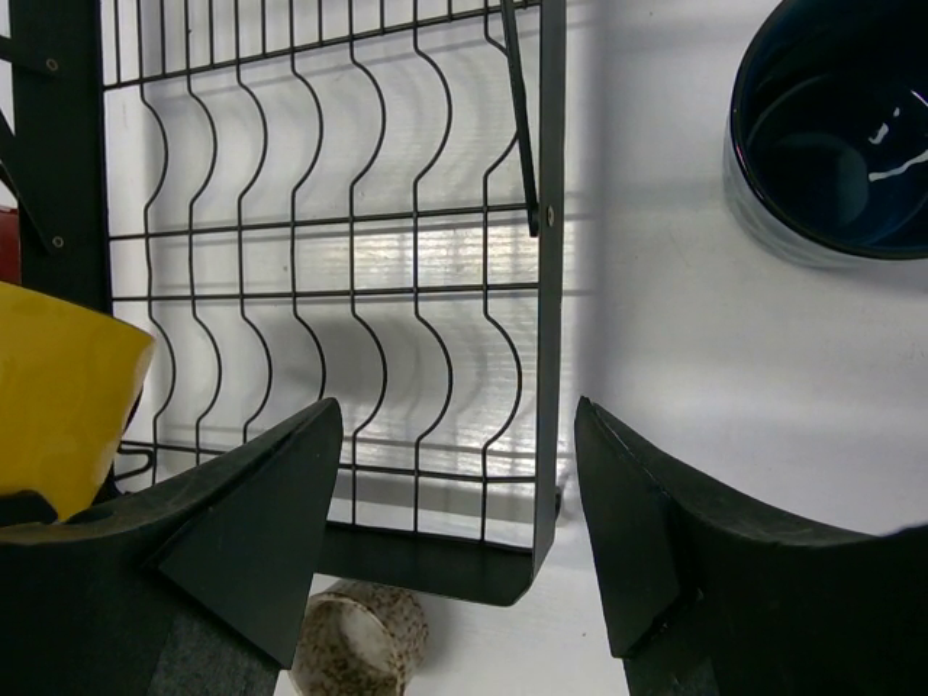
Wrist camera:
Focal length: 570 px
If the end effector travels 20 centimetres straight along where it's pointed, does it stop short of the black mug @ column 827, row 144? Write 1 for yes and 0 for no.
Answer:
0
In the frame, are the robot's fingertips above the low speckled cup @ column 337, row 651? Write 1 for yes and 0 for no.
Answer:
1
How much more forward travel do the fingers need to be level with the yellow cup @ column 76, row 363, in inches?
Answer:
about 1.4 inches
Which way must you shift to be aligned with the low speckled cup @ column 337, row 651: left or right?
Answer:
left
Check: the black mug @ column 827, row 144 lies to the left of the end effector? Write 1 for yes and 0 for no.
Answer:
0
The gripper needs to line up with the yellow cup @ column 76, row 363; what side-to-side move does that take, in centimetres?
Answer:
13.1 centimetres left
